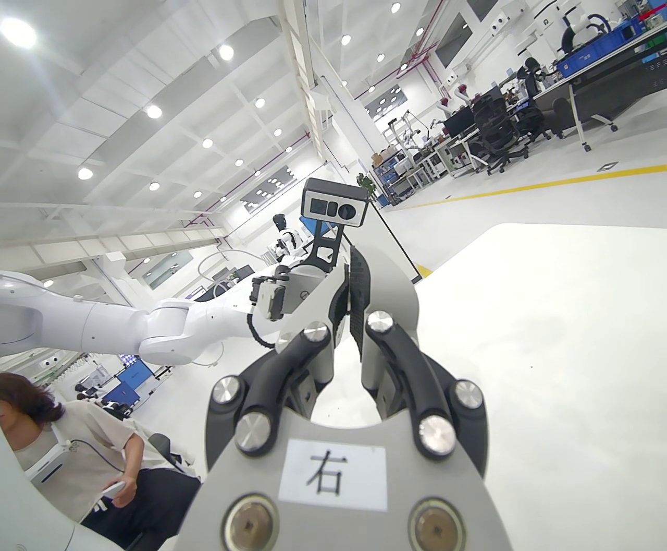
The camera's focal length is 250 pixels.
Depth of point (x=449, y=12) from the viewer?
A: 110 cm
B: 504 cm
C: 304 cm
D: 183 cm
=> B
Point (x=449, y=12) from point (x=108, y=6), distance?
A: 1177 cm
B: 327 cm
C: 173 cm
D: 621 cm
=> D
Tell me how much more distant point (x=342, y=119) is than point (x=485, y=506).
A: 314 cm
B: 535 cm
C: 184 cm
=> B
